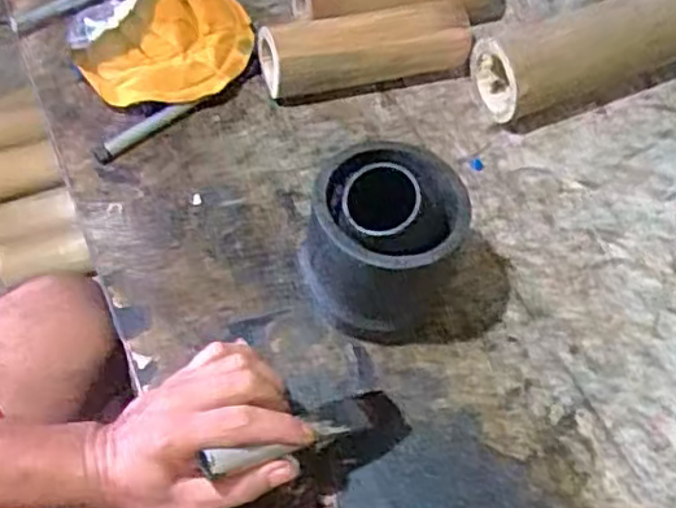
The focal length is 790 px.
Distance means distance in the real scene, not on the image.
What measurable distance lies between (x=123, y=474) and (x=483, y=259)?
0.312m

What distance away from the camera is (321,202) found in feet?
1.671

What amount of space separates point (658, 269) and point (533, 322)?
0.392 ft

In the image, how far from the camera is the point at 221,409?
0.450 meters

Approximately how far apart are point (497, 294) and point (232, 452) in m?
0.251

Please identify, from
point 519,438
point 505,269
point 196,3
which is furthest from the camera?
point 196,3

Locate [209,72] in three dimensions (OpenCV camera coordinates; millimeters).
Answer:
(-106, -150, 654)

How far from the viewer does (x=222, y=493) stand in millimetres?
453

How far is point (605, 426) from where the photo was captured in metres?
0.553

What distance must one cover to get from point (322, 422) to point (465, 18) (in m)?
0.422

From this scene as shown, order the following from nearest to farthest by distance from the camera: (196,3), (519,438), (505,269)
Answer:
(519,438) < (505,269) < (196,3)

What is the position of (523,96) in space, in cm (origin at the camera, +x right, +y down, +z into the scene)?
(15.5, -13.1, 67.1)

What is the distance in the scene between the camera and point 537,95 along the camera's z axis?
67.8cm

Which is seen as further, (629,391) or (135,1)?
(135,1)

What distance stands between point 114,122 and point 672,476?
499 mm

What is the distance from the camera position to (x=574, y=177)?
0.672 meters

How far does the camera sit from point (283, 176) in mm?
639

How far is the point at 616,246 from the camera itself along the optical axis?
64.0 centimetres

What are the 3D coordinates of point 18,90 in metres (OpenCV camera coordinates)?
(-0.500, -0.256, 1.235)

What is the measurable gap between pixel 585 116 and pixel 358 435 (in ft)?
1.208

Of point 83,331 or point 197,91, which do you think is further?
point 197,91

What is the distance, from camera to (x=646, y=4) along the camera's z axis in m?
0.709

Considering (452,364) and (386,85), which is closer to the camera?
(452,364)
